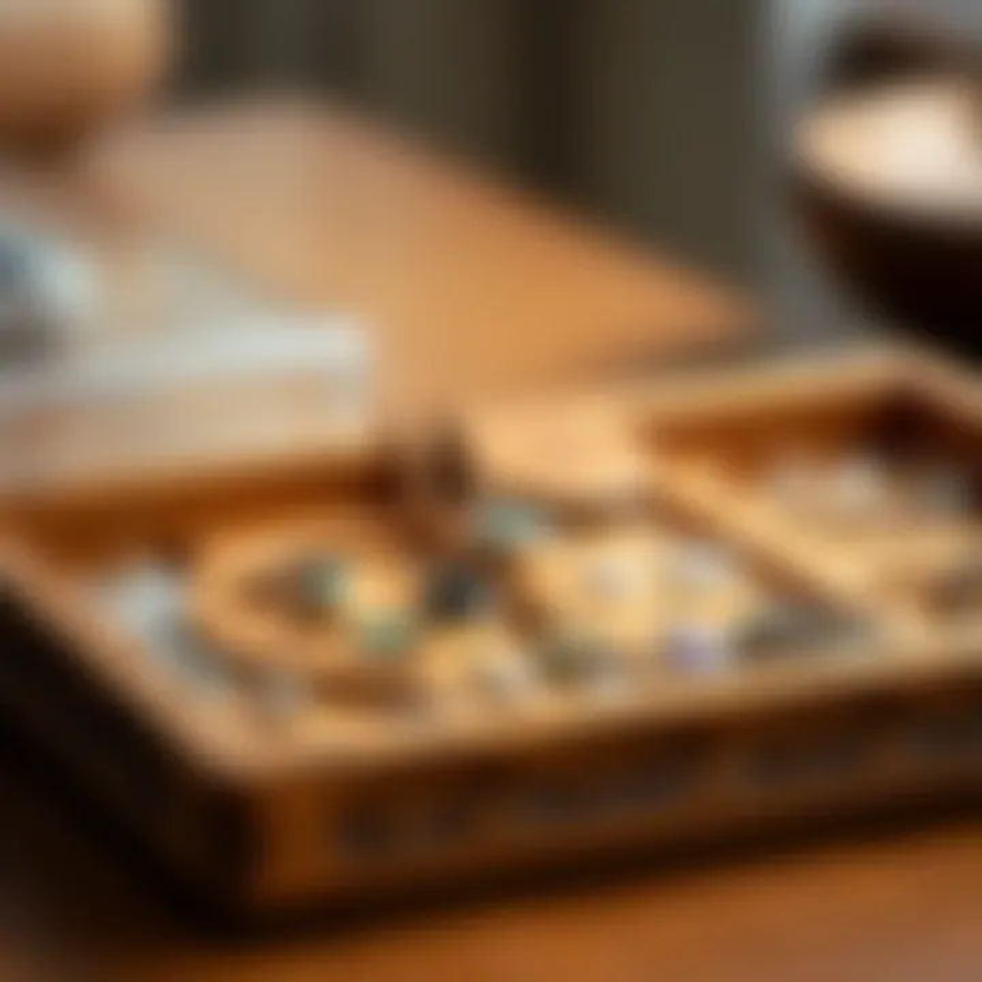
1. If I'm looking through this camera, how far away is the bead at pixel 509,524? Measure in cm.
Around 115.8 cm.
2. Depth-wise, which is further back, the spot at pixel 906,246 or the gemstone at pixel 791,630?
It's the spot at pixel 906,246.
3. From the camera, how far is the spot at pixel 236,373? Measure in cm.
Maybe 129.2 cm.
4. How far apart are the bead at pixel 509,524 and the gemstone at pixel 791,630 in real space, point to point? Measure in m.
approx 0.109 m
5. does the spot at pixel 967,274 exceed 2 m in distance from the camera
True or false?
false
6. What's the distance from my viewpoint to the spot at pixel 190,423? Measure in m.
Roughly 1.269 m.
